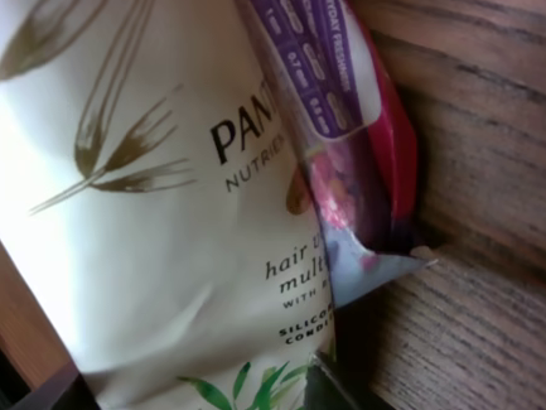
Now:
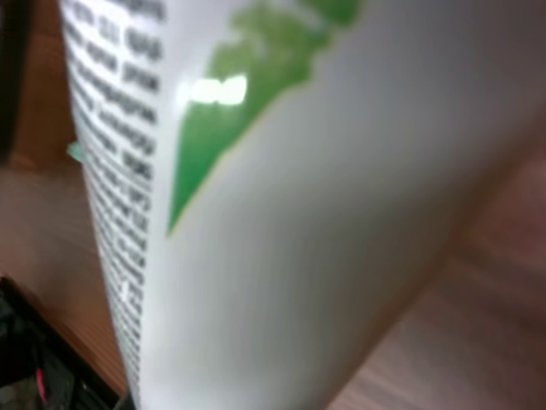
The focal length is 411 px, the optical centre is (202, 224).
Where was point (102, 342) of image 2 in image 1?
[10, 330]
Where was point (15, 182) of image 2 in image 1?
out of view
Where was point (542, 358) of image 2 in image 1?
out of view
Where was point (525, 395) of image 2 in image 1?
out of view
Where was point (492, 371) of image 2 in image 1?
out of view
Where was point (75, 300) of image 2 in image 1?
out of view
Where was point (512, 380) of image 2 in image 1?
out of view
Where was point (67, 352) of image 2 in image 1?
out of view
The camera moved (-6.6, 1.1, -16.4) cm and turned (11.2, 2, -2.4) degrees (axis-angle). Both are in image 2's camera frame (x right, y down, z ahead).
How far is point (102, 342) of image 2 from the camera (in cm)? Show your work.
Same point in image 1: (10, 330)
Lens distortion: small
With the camera's turn undone = (10, 330) rotated by (-11.2, -2, 2.4) degrees = (-29, 415)
Parallax in x = -29 - 102 = -131 px
Pixels from centre = -29 - 202 = -231 px
Depth = (focal length * move right - pixels from centre * move ahead) / parallax = (411 * (-6.6) - (-231) * (-16.4)) / (-131) = (-2712.6 - 3788.4) / (-131) = -6501 / (-131) = 49.6 cm
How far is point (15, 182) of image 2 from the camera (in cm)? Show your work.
Same point in image 1: out of view, so can't triangulate
Estimated depth: about 60.6 cm
